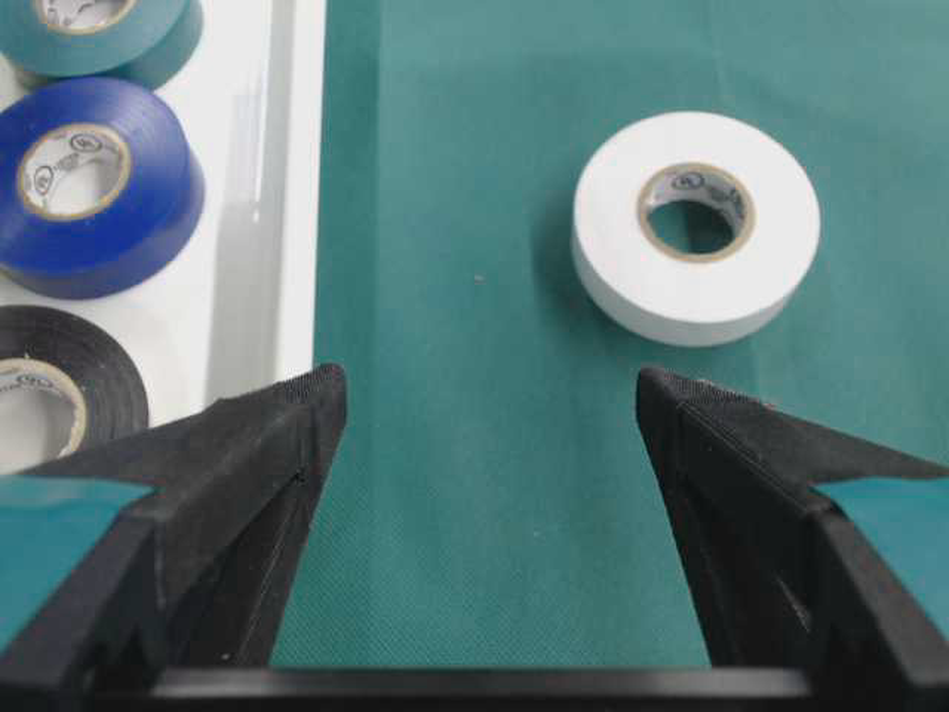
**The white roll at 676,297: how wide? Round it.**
Something like 7 cm.

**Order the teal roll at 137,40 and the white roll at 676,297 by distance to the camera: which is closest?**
I'd say the white roll.

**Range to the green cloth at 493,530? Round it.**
That's 28 cm.

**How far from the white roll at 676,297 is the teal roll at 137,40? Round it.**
Roughly 21 cm.

